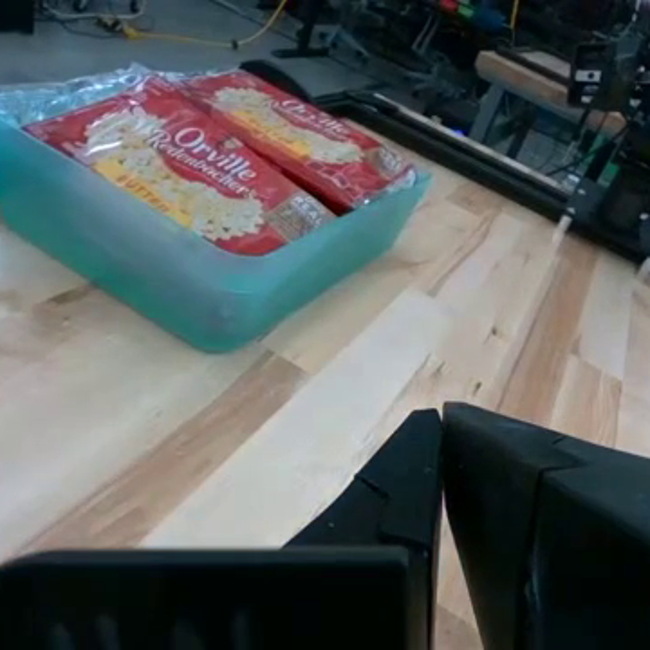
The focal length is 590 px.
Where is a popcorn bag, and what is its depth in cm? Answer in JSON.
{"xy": [139, 136], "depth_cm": 33.6}
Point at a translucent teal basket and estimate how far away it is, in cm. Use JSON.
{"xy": [217, 295], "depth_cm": 29.3}
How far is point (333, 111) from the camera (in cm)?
75.5
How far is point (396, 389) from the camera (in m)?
0.337
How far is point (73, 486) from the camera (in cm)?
21.9
